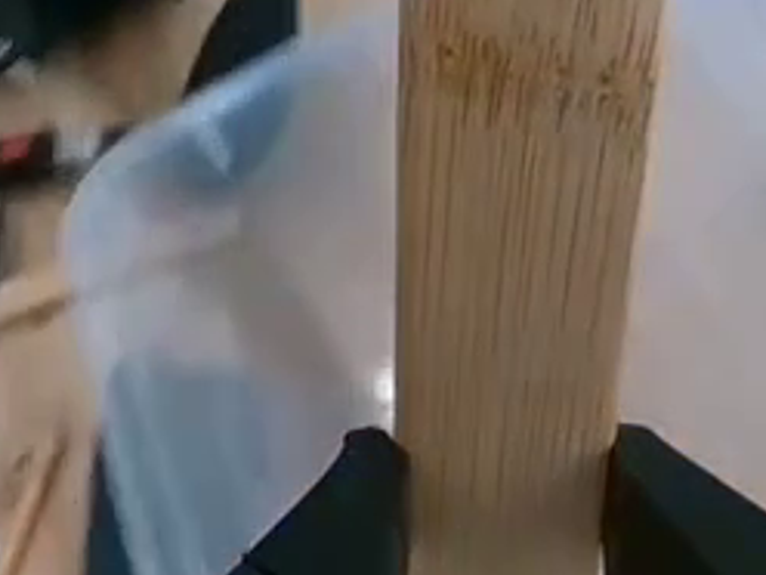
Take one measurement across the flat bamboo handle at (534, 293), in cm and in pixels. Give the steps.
Real size ≈ 2.2 cm
Opposite edges: (398, 290), (627, 296)
Size in the image = √((627 - 398)² + (296 - 290)²) = 229 px
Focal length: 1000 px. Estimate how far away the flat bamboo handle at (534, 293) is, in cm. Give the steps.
Distance = focal length · real size / size in the image = 1000 · 2.2 / 229 = 9.6 cm
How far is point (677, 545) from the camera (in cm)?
7.7
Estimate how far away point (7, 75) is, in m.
0.57
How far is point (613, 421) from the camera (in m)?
0.10
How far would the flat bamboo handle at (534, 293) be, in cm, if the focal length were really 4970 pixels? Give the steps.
Distance = focal length · real size / size in the image = 4970 · 2.2 / 229 = 47.7 cm
